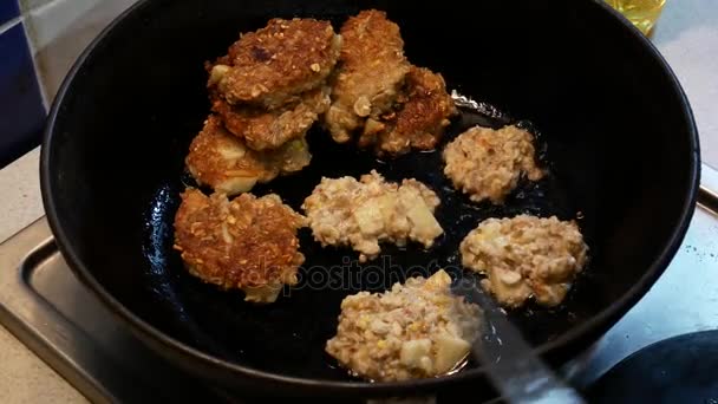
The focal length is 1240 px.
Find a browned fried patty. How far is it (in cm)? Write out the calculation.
Location: (278, 62)
Endpoints: (210, 86), (339, 37)
Span in the image = sqrt((339 - 210)^2 + (86 - 37)^2) = 138 px
Actual span: about 6.6 cm
Depth = focal length * actual span / span in the image = 1240 * 6.6 / 138 = 59.3 cm
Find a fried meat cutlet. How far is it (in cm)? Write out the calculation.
Location: (406, 331)
Endpoints: (326, 345), (482, 315)
Span in the image = sqrt((482 - 326)^2 + (345 - 315)^2) = 159 px
Actual span: about 6.8 cm
Depth = focal length * actual span / span in the image = 1240 * 6.8 / 159 = 53.0 cm
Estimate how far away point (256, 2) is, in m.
0.620
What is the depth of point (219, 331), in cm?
55.5
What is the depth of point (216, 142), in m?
0.606
